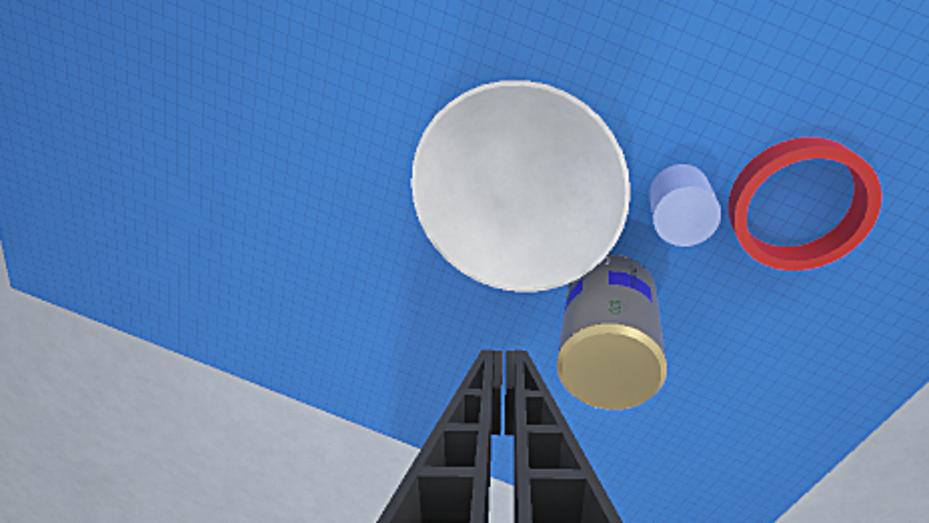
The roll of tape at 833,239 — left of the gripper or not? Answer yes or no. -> no
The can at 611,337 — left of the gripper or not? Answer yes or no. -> no
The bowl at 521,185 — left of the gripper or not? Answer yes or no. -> no
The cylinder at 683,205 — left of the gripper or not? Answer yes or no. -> no
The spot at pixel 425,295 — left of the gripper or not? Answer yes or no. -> yes
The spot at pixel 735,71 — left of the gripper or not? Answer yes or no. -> no
